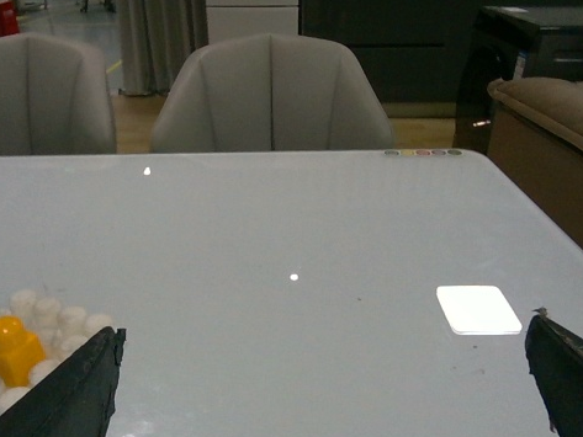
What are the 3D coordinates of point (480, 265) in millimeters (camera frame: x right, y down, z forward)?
(223, 56, 593)

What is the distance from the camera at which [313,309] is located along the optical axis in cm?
51.8

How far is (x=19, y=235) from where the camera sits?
638 millimetres

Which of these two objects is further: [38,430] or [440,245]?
[440,245]

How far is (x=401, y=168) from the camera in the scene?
0.835 meters

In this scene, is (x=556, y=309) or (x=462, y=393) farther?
(x=556, y=309)

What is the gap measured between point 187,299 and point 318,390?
18.1 centimetres

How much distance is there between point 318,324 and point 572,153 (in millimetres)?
1070

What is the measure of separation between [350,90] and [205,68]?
0.284m

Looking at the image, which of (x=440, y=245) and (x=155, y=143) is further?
(x=155, y=143)

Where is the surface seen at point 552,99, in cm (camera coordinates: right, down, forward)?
(71.6, -32.9, 138.5)

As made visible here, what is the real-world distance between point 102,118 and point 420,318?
0.715m

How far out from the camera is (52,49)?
93.4 centimetres

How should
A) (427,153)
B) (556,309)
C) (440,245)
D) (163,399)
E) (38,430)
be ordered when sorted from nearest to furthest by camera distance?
1. (38,430)
2. (163,399)
3. (556,309)
4. (440,245)
5. (427,153)

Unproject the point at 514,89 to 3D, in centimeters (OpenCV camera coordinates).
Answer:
(68.3, -39.7, 154.2)

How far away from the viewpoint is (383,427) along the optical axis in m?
0.394

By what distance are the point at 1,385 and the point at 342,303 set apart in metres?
0.326

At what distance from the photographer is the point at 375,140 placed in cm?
93.7

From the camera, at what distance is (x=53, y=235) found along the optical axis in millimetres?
639

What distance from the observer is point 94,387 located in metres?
0.085

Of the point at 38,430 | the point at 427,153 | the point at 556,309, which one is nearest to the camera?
the point at 38,430

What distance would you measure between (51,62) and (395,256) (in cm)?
76.9

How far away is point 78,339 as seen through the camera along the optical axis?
16.57 inches
